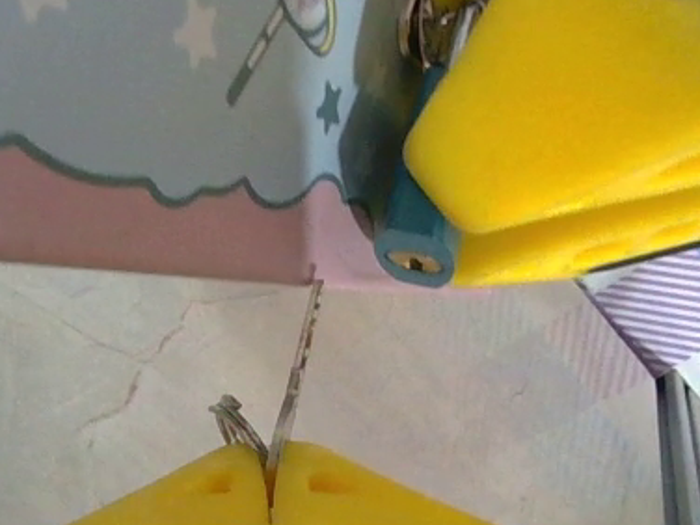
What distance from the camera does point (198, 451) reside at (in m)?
0.203

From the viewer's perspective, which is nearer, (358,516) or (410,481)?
(358,516)

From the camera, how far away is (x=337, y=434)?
256mm

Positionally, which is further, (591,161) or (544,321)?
(544,321)

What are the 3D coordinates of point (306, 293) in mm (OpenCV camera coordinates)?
(-18, 12, 289)

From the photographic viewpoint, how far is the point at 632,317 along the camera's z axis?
672mm

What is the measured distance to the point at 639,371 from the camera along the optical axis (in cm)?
58.0

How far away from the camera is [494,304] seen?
44.1 centimetres

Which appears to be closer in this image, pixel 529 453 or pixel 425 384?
pixel 425 384

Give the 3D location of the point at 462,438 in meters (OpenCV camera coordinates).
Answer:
(0.046, 0.073, 0.320)

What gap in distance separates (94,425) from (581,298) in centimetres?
47.0

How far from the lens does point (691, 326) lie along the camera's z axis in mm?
659

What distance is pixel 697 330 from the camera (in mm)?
659

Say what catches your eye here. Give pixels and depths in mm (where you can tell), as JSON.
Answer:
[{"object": "metal hasp", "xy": [440, 2]}, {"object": "padlock", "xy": [412, 244], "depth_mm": 99}, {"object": "key", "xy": [296, 365]}, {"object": "tin box", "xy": [15, 6]}]

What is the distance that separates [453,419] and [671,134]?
26.5 centimetres

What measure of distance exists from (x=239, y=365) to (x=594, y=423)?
11.06 inches

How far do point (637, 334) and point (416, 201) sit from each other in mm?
627

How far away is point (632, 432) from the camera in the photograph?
1.598ft
